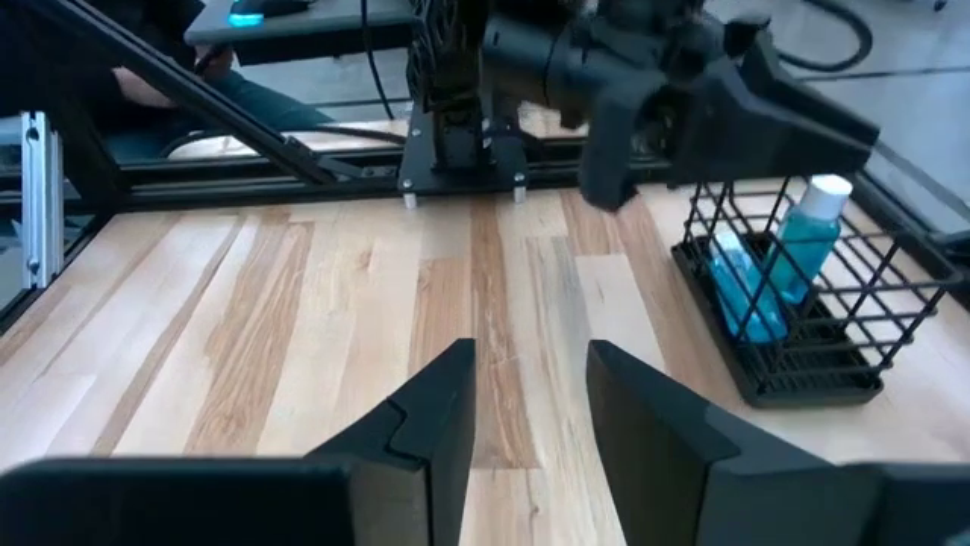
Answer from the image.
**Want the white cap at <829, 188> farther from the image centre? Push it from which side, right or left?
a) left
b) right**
a)

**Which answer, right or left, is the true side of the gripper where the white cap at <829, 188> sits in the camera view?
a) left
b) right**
b)

